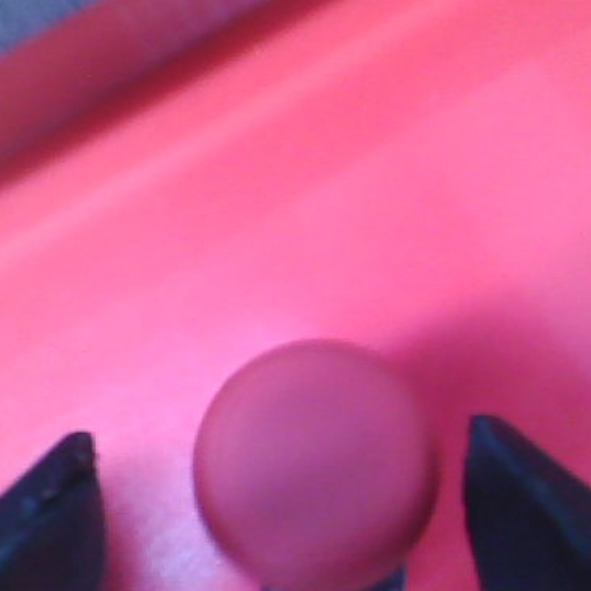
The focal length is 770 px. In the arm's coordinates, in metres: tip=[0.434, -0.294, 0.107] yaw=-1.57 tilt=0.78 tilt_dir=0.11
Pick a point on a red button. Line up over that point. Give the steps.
Red button: at (315, 464)
Where the gripper would land: (296, 486)
Gap right in the image ≈ 0.003 m
Gap up in the image ≈ 0.004 m
Image right, in the arm's axes = (cos(yaw), sin(yaw)) = (cos(-1.57), sin(-1.57)) = (0.001, -1.000)
Image up, in the arm's axes = (-sin(yaw), cos(yaw)) = (1.000, 0.001)
Move = gap right × image right + gap up × image up = 0.003 × (0.001, -1.000) + 0.004 × (1.000, 0.001) = (0.004, -0.003) m
Goal = tip + move = (0.434, -0.294) + (0.004, -0.003) = (0.438, -0.297) m
Length of the move = √(0.004² + (-0.003)²) = 0.005 m
Lined up before moving (within 0.02 m)? 0.005 < 0.02, so yes
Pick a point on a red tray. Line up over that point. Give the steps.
Red tray: at (436, 181)
Where the gripper would land: (296, 486)
Gap right in the image ≈ 0.034 m
Gap up in the image ≈ 0.092 m
Image right, in the arm's axes = (cos(yaw), sin(yaw)) = (cos(-1.57), sin(-1.57)) = (0.001, -1.000)
Image up, in the arm's axes = (-sin(yaw), cos(yaw)) = (1.000, 0.001)
Move = gap right × image right + gap up × image up = 0.034 × (0.001, -1.000) + 0.092 × (1.000, 0.001) = (0.092, -0.034) m
Goal = tip + move = (0.434, -0.294) + (0.092, -0.034) = (0.526, -0.328) m
Length of the move = √(0.092² + (-0.034)²) = 0.098 m
Lined up before moving (within 0.02 m)? 0.098 ≥ 0.02, so no
